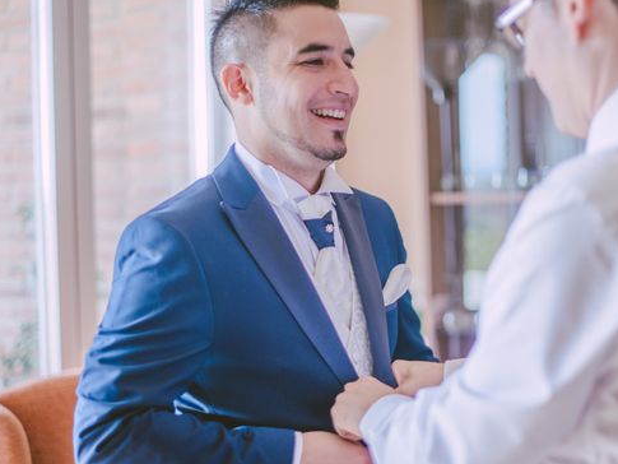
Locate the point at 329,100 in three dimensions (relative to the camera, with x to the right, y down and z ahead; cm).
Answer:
(4, -25, 178)

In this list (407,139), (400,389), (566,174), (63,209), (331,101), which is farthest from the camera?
(407,139)

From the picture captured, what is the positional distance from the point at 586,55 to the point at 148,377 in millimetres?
777

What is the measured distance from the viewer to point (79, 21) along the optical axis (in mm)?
3042

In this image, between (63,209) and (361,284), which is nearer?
(361,284)

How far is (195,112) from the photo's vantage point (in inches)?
144

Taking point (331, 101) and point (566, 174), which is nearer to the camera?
point (566, 174)

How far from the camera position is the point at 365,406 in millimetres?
1328

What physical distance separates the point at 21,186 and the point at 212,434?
1826mm

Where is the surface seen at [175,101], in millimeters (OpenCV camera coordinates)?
(-513, -501, 3610)

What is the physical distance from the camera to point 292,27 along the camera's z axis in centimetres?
181

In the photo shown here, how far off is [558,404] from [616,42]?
41 cm

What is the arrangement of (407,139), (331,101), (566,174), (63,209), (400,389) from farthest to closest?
(407,139) → (63,209) → (331,101) → (400,389) → (566,174)

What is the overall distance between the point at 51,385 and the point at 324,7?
1.31m

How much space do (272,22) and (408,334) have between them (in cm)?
68

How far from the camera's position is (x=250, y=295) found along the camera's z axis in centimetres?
150

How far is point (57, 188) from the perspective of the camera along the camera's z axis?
2996mm

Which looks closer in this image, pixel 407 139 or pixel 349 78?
pixel 349 78

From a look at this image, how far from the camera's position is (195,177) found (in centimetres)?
364

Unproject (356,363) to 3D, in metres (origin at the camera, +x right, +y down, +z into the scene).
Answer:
(0.08, 0.23, 1.61)

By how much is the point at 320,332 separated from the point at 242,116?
523mm

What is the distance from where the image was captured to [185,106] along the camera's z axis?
3.64m

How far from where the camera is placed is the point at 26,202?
119 inches
